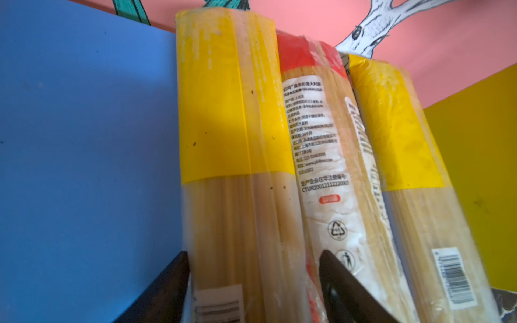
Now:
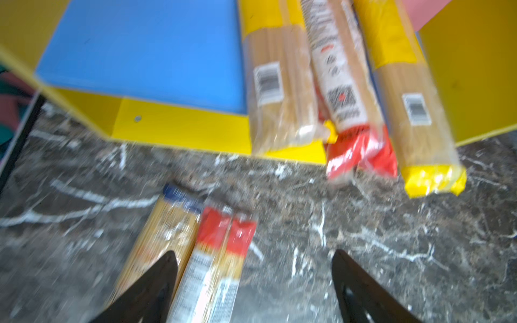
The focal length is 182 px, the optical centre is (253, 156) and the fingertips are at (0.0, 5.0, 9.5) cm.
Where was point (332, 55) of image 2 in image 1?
[340, 218]
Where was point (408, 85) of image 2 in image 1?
[437, 231]
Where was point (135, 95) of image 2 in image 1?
out of view
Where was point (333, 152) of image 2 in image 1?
out of view
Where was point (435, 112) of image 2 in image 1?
[476, 274]
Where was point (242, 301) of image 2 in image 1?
out of view
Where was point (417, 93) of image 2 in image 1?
[452, 247]
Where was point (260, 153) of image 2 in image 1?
out of view
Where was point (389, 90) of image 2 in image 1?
[410, 235]
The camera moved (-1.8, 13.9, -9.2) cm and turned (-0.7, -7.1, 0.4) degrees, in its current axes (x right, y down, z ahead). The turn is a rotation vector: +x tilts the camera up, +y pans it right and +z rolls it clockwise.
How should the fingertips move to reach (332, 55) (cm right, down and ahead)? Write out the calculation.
Same point in image 1: (340, 218)
Lens distortion: small
With the camera's turn undone = (340, 218) rotated by (0.7, 7.1, -0.4) degrees = (370, 219)
Shift in y = 219 - 55 = 164 px
Pixels from centre = 219 - 156 = 63 px
Depth = (focal length · move down - pixels from centre · move ahead) / shift = (182 · 13.9 - 63 · (-9.2)) / 164 = (2529.8 - (-579.6)) / 164 = 3109.4 / 164 = 19.0 cm
Right of the camera ≈ 8.3 cm
Down from the camera ≈ -10.0 cm
From the fingertips = (right, down, depth) - fingertips = (8.3, -10.0, 19.0) - (0.0, 5.0, 9.5) = (8.3, -15.0, 9.5) cm
Would closing now pinch that exact spot? no
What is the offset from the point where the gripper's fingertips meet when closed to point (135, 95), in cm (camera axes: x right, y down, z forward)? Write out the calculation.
Same point in image 1: out of view, so can't triangulate
Depth by eye ≈ 18.1 cm
Right of the camera ≈ -11.9 cm
Down from the camera ≈ -5.7 cm
From the fingertips = (right, down, depth) - fingertips = (-11.9, -5.7, 18.1) - (0.0, 5.0, 9.5) = (-11.9, -10.7, 8.6) cm
Would closing now pinch that exact spot? no
